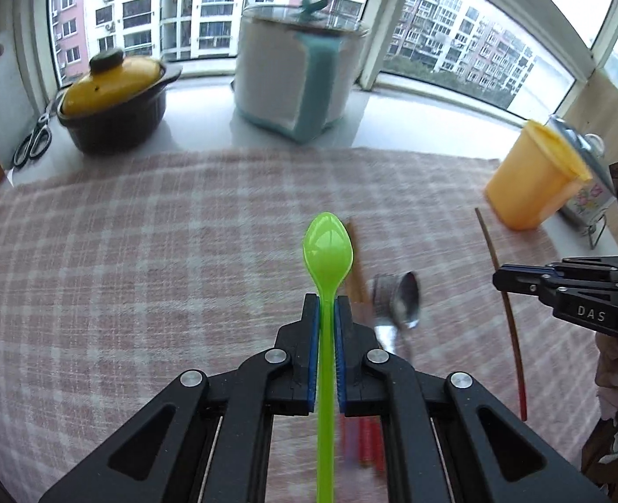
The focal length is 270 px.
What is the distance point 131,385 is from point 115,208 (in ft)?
0.57

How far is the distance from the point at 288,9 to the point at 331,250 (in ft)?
1.09

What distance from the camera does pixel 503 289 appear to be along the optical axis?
0.565 feet

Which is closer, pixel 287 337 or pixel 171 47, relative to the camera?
pixel 287 337

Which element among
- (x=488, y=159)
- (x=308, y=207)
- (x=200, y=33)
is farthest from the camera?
(x=488, y=159)

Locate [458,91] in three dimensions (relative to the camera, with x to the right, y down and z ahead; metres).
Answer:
(0.400, -0.427, 0.554)

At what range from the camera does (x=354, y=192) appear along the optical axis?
11.62 inches

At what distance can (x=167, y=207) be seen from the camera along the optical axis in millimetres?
241

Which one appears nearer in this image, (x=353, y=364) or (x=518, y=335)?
(x=353, y=364)

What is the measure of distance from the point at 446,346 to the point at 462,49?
658mm

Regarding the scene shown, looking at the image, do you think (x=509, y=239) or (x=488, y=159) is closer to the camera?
(x=509, y=239)

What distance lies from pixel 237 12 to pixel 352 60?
267mm

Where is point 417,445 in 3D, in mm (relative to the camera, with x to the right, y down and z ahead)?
(23, 44, 46)

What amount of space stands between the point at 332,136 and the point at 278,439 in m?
0.35

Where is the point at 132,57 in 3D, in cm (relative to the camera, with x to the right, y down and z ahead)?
(-24.3, -25.2, 23.4)

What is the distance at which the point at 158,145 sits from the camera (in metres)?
0.29

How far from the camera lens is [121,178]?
248 millimetres

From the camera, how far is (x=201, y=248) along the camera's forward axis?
0.746ft

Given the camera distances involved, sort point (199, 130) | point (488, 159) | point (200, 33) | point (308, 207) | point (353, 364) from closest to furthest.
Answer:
point (353, 364) < point (308, 207) < point (199, 130) < point (200, 33) < point (488, 159)

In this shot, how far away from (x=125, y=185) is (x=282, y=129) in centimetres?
20.1

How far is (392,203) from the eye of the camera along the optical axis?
298 millimetres

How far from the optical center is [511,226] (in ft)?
1.05

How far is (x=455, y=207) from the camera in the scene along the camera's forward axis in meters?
0.32
